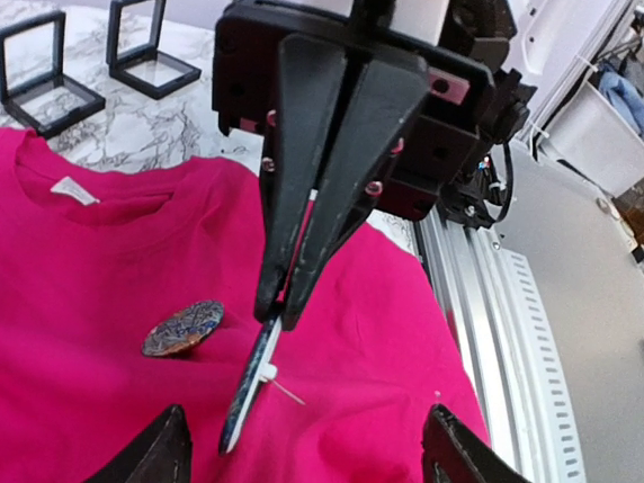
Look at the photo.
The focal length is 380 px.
Compare the depth of the spot at 564,324 and the spot at 622,301. Which is farther? Answer: The spot at 622,301
Quick one: the spot at 459,463 or the spot at 81,320, which is farther out from the camera? Answer: The spot at 81,320
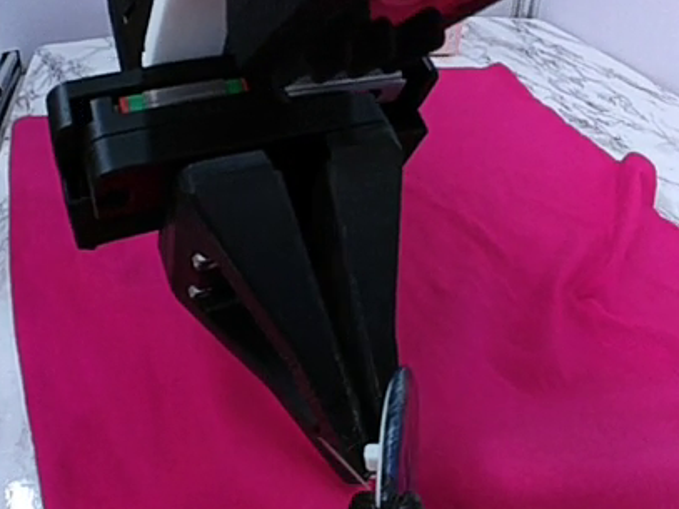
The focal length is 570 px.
Compare the depth of the spot at 549,401 and the spot at 476,309. Which is farther? Answer: The spot at 476,309
Quick one: the spot at 634,408 or the spot at 212,45, which is farther out from the camera? Answer: The spot at 634,408
